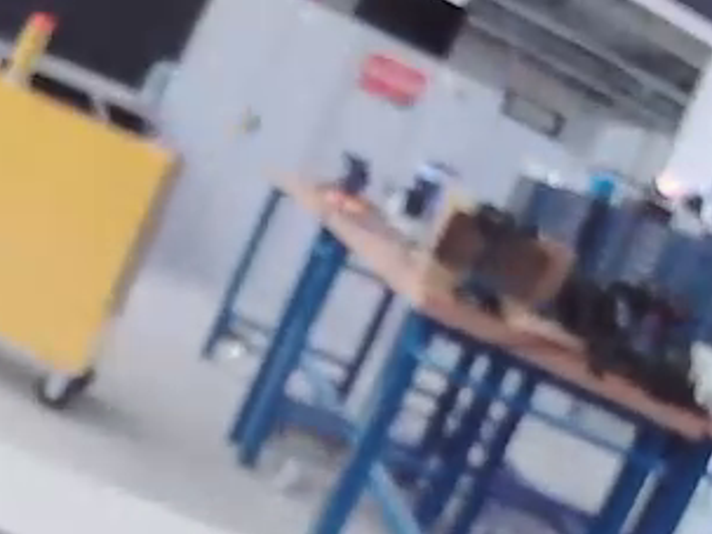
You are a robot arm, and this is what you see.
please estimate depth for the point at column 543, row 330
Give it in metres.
2.973
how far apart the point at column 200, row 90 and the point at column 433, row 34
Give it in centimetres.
123.8
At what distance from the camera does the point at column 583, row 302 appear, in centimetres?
312.5
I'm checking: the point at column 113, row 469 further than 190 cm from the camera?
Yes.
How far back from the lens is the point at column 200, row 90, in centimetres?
649.0
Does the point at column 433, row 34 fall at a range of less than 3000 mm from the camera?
No.
